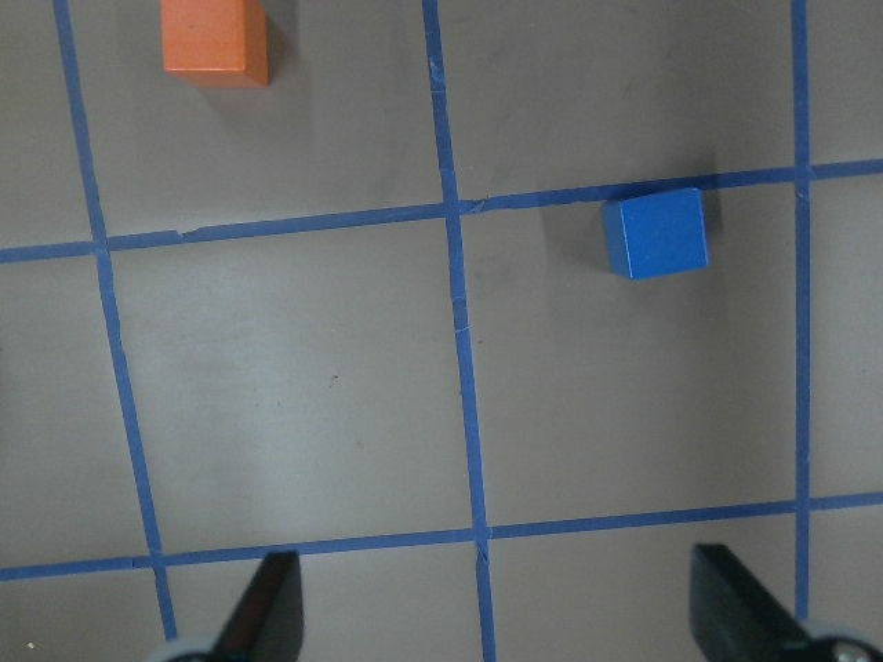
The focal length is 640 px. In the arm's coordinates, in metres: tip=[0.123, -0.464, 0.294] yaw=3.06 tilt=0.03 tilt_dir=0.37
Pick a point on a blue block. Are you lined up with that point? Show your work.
Blue block: at (654, 233)
Going straight down, the gripper lands at: (473, 368)
Error right in the picture ≈ 0.111 m
Error up in the picture ≈ 0.090 m
Picture right, in the arm's axes = (cos(yaw), sin(yaw)) = (cos(3.06), sin(3.06)) = (-0.997, 0.082)
Picture up, in the arm's axes = (-sin(yaw), cos(yaw)) = (-0.082, -0.997)
Move = error right × picture right + error up × picture up = 0.111 × (-0.997, 0.082) + 0.090 × (-0.082, -0.997) = (-0.118, -0.081) m
Target = tip + move = (0.123, -0.464) + (-0.118, -0.081) = (0.005, -0.545) m
Distance to move = √((-0.118)² + (-0.081)²) = 0.143 m
Lined up (within 0.02 m)? 0.143 ≥ 0.02, so no
